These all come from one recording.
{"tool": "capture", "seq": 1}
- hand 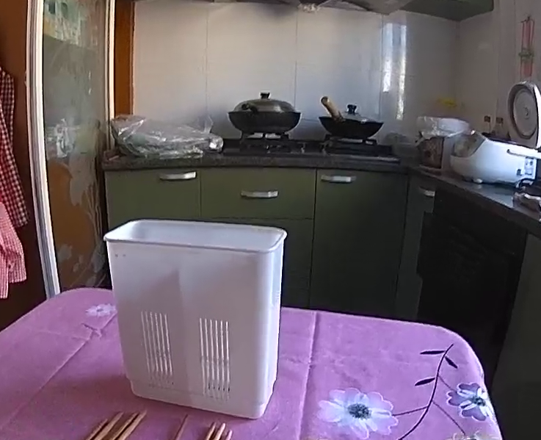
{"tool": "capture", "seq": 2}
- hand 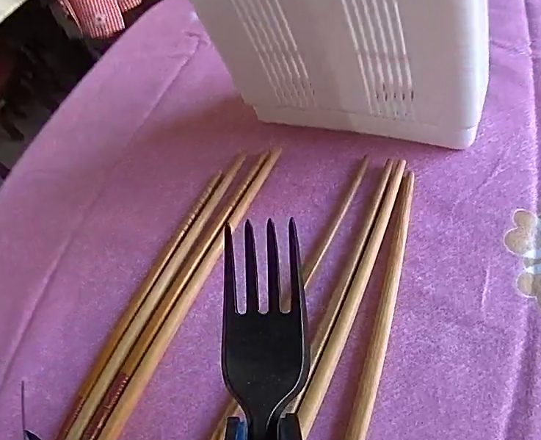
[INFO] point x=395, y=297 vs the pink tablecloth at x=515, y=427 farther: point x=395, y=297
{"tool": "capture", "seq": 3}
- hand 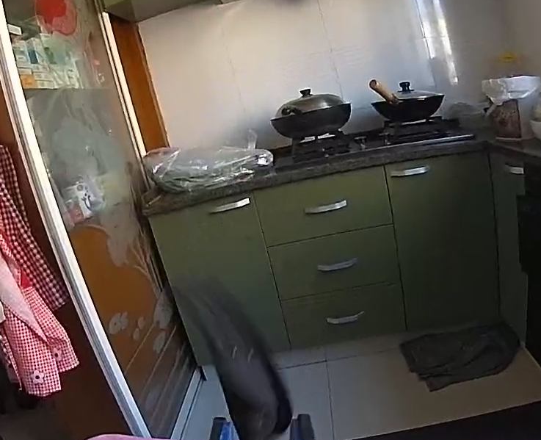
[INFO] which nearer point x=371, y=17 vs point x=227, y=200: point x=227, y=200
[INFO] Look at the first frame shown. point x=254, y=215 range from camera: 187 cm
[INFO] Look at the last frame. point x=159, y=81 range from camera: 204 cm
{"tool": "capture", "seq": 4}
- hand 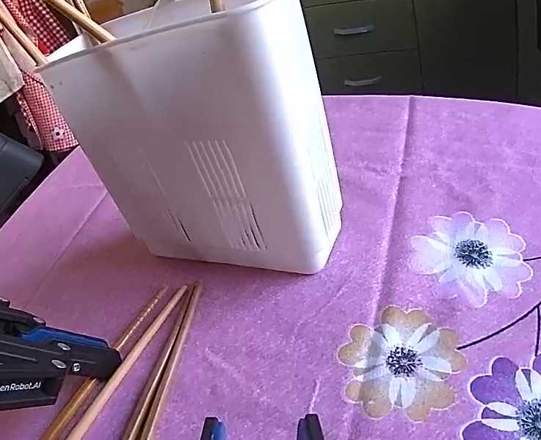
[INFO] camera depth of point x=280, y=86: 19 cm
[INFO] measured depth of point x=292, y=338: 23 cm
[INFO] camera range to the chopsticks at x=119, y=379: 24 cm
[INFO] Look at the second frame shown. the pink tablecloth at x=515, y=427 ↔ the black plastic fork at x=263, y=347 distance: 10 cm
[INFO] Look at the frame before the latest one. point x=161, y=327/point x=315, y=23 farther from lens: point x=315, y=23
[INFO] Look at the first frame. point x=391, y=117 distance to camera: 233 cm
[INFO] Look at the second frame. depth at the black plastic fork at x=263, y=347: 13 cm
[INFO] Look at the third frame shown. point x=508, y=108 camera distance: 136 cm
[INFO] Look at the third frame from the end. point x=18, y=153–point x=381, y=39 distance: 215 cm
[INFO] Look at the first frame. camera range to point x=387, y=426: 36 cm
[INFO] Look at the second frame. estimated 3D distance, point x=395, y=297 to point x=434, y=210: 5 cm
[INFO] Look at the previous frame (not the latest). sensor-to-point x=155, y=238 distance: 165 cm
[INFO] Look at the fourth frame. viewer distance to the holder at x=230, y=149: 21 cm
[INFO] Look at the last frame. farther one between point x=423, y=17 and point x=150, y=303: point x=423, y=17
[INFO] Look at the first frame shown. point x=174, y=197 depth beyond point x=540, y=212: 80 cm
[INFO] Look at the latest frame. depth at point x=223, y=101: 19 cm
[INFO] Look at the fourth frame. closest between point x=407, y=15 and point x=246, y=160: point x=246, y=160
